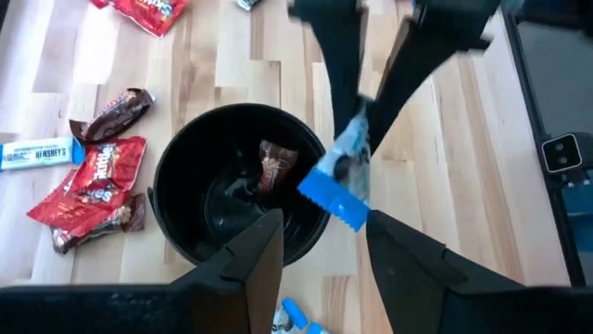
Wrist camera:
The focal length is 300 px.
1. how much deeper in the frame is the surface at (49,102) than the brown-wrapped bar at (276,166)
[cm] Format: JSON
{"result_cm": 5.8}
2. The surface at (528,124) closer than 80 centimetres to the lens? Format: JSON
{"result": true}
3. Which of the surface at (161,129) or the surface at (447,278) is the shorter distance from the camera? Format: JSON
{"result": "surface at (447,278)"}
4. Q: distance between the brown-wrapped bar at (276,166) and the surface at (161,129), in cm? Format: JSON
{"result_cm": 16.8}
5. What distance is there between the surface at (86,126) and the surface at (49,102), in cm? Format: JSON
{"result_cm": 7.8}
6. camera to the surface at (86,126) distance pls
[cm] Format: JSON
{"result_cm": 33.8}
